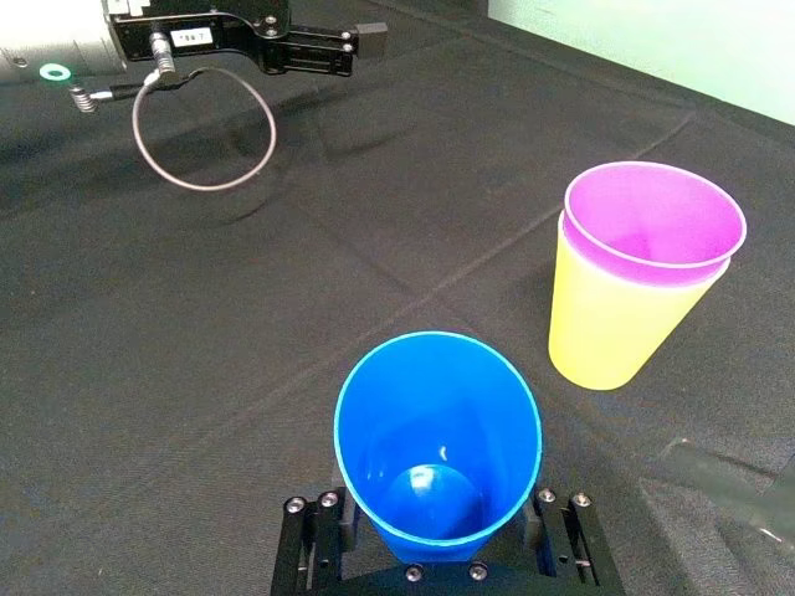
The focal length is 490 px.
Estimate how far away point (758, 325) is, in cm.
26.0
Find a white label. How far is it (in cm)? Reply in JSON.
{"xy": [200, 36], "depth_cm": 27.4}
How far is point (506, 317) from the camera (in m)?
0.272
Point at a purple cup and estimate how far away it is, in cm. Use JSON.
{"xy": [652, 224], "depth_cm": 21.2}
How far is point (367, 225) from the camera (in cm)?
32.9
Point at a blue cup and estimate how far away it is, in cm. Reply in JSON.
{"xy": [437, 422], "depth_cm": 18.4}
